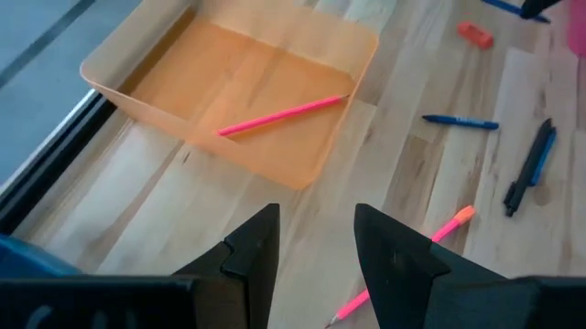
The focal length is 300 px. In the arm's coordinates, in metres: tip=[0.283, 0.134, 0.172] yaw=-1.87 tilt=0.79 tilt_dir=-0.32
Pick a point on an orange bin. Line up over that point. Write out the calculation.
Orange bin: at (165, 53)
Where the gripper would land: (303, 272)
Error right in the image ≈ -0.175 m
Error up in the image ≈ 0.267 m
Image right, in the arm's axes = (cos(yaw), sin(yaw)) = (cos(-1.87), sin(-1.87)) = (-0.295, -0.956)
Image up, in the arm's axes = (-sin(yaw), cos(yaw)) = (0.956, -0.295)
Move = error right × image right + error up × image up = -0.175 × (-0.295, -0.956) + 0.267 × (0.956, -0.295) = (0.307, 0.089) m
Target = tip + move = (0.283, 0.134) + (0.307, 0.089) = (0.590, 0.223) m
Distance to move = √(0.307² + 0.089²) = 0.320 m
Already lined up (within 0.02 m)? 0.320 ≥ 0.02, so no
